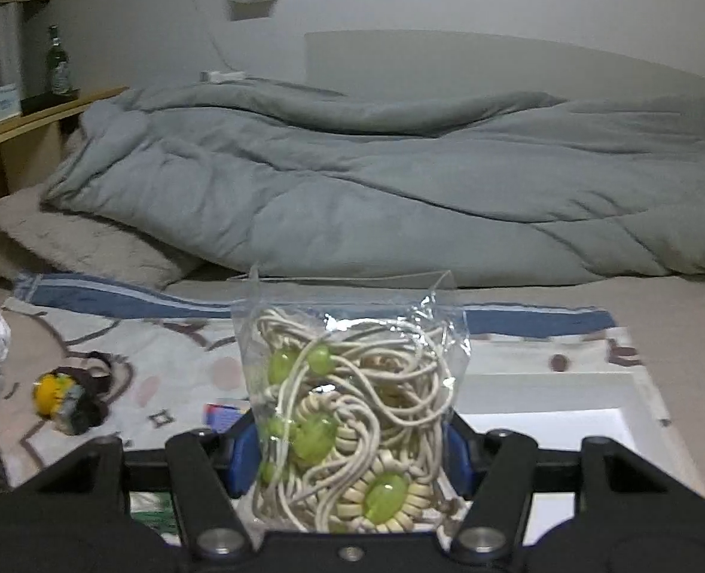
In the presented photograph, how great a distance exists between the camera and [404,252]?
26.76 inches

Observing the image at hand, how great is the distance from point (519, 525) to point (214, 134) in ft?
2.86

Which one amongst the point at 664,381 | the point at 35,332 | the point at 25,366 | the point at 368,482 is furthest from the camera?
the point at 35,332

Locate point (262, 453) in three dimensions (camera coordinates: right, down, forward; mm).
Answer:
(-25, 47, 117)

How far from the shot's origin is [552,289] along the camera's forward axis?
66.0cm

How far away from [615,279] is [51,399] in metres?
0.86

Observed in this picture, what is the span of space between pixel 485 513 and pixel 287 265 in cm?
66.3

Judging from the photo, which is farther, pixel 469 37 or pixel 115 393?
pixel 469 37

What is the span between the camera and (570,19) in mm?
923

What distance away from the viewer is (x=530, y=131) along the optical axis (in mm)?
880

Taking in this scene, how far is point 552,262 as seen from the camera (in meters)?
0.66

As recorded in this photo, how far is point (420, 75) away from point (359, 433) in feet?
3.65

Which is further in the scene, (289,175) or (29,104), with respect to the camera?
(29,104)

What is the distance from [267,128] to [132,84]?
2.169 ft

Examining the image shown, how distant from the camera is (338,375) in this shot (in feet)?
0.43

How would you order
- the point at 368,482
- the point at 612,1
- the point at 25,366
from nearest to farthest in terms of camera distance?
the point at 368,482
the point at 25,366
the point at 612,1

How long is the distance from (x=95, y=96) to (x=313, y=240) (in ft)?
2.80

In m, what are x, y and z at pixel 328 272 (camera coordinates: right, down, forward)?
(-0.037, -0.022, 0.698)

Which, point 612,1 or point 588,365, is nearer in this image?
point 588,365

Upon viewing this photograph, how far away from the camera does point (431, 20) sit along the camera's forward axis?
0.99m

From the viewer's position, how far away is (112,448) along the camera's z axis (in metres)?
0.08

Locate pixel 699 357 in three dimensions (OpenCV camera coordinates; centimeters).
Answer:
(49.1, 9.7, 48.3)

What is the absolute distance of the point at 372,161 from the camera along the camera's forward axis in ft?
2.54
